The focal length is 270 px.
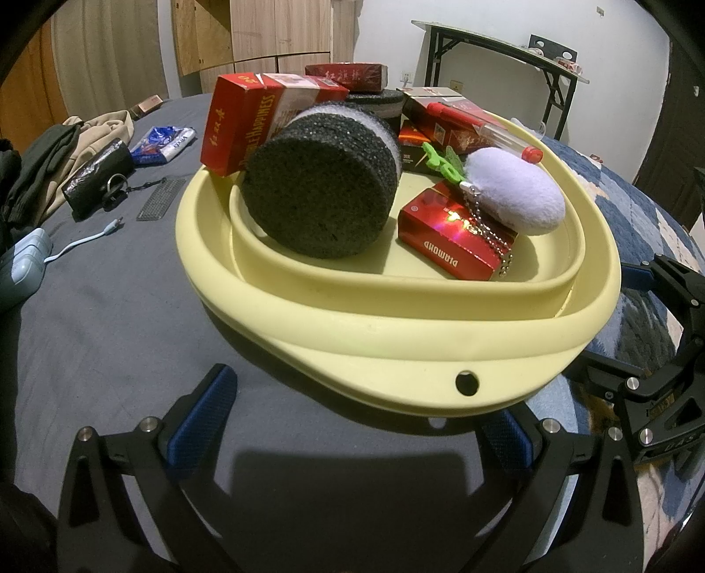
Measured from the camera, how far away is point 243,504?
0.070 m

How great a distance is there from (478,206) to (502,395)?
8.3 centimetres

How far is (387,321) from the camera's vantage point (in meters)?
0.075

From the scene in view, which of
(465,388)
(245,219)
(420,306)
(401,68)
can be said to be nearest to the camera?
(465,388)

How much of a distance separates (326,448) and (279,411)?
0.88 inches

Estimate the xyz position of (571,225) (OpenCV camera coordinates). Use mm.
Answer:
(140, -40, 122)

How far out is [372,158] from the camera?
91 millimetres

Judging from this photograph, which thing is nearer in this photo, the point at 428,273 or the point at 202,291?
the point at 202,291

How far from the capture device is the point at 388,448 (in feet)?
0.281

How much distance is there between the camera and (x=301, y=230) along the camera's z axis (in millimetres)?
119

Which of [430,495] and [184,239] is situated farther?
[184,239]

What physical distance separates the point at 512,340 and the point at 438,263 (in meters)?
0.065

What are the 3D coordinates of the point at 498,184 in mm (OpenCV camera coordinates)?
(68, -47, 101)

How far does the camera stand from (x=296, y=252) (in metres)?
0.134

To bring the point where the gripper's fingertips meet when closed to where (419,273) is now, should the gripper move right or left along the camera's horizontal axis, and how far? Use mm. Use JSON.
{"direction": "right", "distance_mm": 36}

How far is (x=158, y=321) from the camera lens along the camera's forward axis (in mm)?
112

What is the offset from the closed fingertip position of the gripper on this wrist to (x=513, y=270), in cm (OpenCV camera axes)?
(9.6, -4.6, 0.3)

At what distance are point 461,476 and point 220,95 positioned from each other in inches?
7.52

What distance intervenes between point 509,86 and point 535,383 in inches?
82.38

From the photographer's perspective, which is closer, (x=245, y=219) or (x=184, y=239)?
(x=184, y=239)

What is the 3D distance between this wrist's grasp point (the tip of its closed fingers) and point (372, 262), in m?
0.050

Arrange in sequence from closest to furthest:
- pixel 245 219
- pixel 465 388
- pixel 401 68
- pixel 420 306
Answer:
pixel 465 388
pixel 420 306
pixel 245 219
pixel 401 68

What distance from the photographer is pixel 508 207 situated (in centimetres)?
10.0

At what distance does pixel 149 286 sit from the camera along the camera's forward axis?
0.123 metres

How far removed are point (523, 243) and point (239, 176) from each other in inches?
7.05

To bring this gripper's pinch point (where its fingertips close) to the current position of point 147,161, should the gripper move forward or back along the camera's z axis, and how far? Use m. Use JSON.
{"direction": "forward", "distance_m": 0.068}

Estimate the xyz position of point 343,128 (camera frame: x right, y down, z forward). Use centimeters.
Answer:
(-0.2, -6.2, 9.1)
